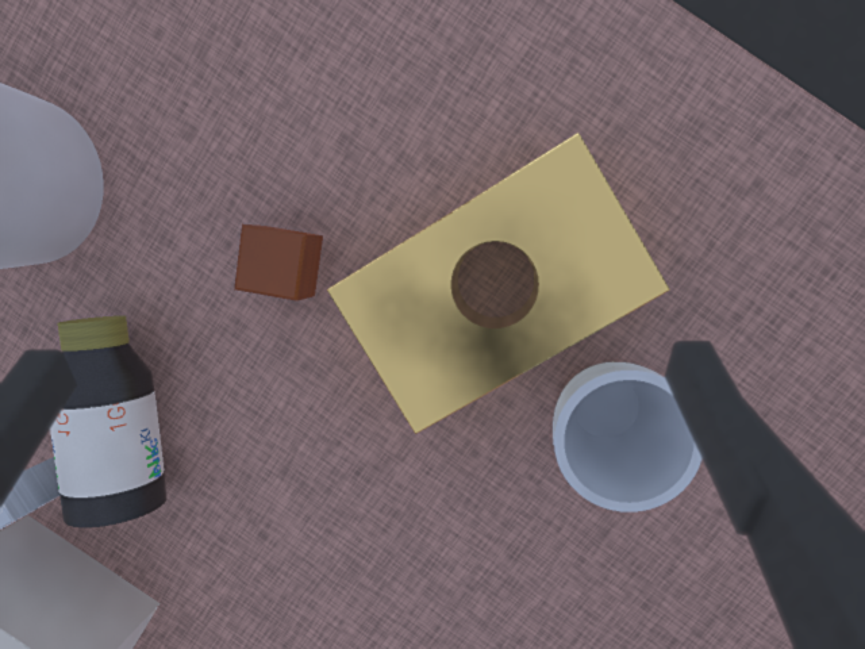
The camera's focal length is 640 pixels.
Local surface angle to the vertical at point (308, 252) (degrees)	2
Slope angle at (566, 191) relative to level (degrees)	0
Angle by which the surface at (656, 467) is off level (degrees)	84
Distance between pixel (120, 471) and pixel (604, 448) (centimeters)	23.1
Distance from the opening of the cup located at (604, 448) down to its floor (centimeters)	5.7
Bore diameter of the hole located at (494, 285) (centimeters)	3.7
